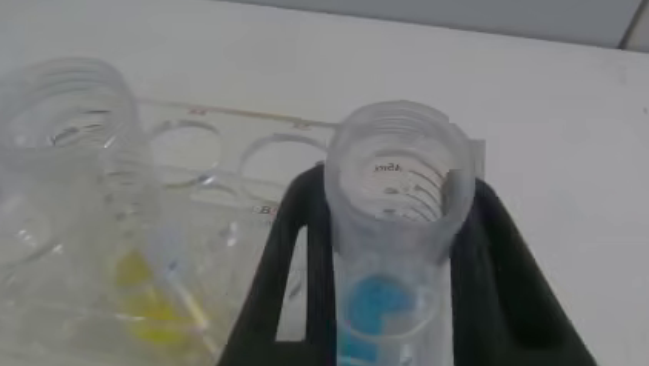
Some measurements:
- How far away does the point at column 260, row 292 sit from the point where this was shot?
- 4 inches.
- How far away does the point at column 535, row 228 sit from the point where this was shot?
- 9 inches.
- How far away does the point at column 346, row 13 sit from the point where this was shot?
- 14 inches.
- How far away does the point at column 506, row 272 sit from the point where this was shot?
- 4 inches.
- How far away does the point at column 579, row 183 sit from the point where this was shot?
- 10 inches.
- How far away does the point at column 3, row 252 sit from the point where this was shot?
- 9 inches.
